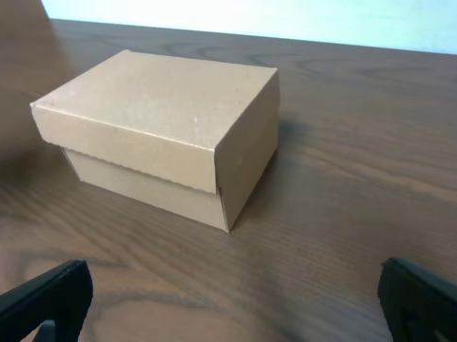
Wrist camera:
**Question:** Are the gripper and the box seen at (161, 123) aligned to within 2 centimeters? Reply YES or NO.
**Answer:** NO

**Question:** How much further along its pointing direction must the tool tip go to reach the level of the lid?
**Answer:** 17.4 centimeters

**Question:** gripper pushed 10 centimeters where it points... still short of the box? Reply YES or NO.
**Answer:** YES

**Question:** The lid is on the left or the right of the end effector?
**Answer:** Left

